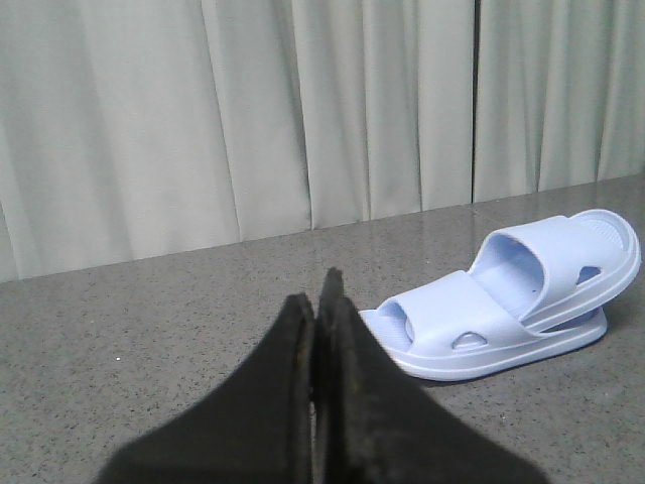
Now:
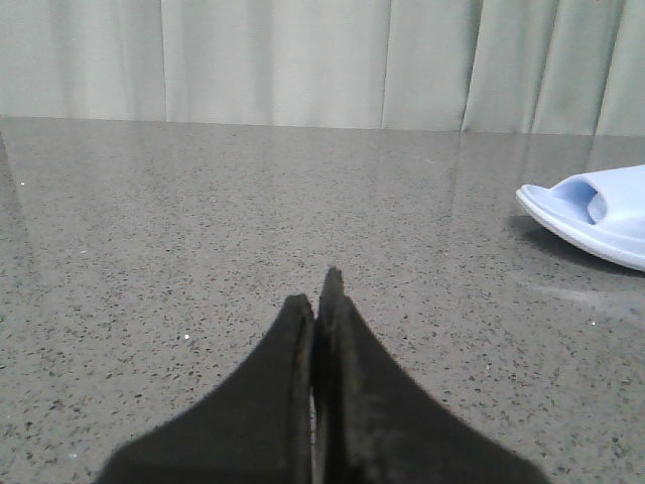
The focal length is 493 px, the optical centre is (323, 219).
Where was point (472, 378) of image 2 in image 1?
out of view
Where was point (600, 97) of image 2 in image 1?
[418, 179]
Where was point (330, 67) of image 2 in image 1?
[179, 197]
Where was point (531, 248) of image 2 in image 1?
hidden
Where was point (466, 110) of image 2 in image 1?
[312, 211]
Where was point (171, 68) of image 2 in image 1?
[15, 228]
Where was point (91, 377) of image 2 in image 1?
out of view
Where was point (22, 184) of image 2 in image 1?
out of view
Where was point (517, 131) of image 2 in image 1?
[359, 220]
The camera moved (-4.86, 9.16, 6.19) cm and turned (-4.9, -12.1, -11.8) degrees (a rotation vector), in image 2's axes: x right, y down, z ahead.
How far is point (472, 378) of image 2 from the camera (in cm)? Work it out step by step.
Same point in image 1: out of view, so can't triangulate
Depth ≈ 23.7 cm
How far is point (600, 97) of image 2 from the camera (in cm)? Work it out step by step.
Same point in image 1: (418, 179)
Lens distortion: small
With the camera's turn undone = (418, 179) rotated by (4.9, 12.1, 11.8) degrees = (545, 165)
Disparity in y = 165 − 97 = 68 px
Pixels from centre = 165 − 219 = -54 px
Depth = (focal length × move down − pixels from centre × move ahead) / disparity = (493 × 9.16 − (-54) × 6.19) / 68 = (4515.88 − (-334.26)) / 68 = 4850.14 / 68 = 71.3 cm
